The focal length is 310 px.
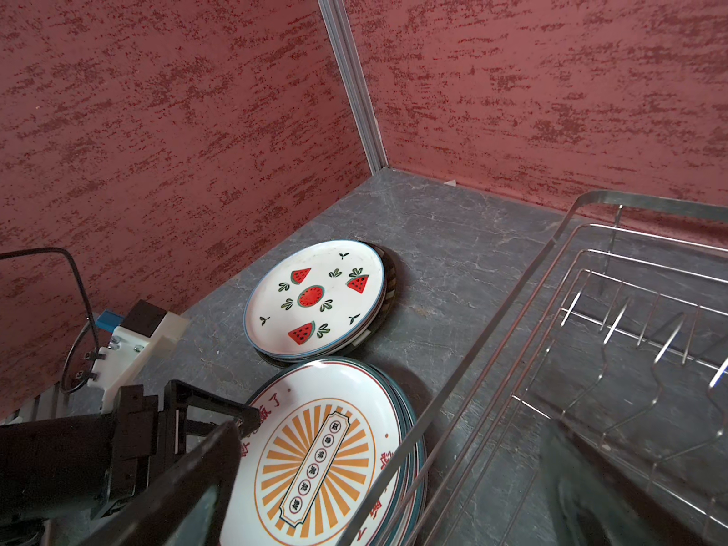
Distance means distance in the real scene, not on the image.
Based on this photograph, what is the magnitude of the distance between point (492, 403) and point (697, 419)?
0.16 metres

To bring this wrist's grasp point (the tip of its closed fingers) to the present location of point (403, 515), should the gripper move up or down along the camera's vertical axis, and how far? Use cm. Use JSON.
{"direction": "down", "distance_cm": 12.6}

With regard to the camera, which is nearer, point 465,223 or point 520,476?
point 520,476

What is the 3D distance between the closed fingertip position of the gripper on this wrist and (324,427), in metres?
0.25

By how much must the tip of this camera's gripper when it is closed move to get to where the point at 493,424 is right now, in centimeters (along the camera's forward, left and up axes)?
(18.2, -11.4, -8.2)

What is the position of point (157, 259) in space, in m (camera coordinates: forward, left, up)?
(0.587, 0.375, 0.025)

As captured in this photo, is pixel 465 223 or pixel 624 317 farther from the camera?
pixel 465 223

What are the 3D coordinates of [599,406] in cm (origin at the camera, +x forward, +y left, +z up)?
(26.5, -21.2, -11.3)

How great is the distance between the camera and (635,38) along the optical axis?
28.8 cm

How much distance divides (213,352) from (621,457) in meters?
0.51

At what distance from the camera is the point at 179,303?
0.64 metres

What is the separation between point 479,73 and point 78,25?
1.826ft

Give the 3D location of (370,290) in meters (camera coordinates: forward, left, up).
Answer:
(0.420, -0.010, -0.022)

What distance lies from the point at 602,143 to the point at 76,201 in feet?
2.48

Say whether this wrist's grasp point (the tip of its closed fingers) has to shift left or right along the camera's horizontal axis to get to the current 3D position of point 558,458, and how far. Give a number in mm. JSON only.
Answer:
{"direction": "right", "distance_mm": 46}

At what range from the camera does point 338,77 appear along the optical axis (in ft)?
2.16

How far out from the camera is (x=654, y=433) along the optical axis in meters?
0.24

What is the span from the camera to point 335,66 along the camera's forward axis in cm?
64.6

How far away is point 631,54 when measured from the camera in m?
0.30

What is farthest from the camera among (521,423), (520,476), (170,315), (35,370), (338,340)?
(35,370)

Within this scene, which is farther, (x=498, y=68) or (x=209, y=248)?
(x=209, y=248)

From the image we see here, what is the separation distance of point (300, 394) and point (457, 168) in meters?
0.48

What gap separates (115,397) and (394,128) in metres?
0.63

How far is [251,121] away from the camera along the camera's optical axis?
1.943 feet

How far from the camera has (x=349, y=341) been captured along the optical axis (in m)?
0.37

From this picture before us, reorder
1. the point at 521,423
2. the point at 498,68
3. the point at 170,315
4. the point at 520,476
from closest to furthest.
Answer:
the point at 520,476 < the point at 521,423 < the point at 170,315 < the point at 498,68

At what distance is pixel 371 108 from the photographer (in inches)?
27.32
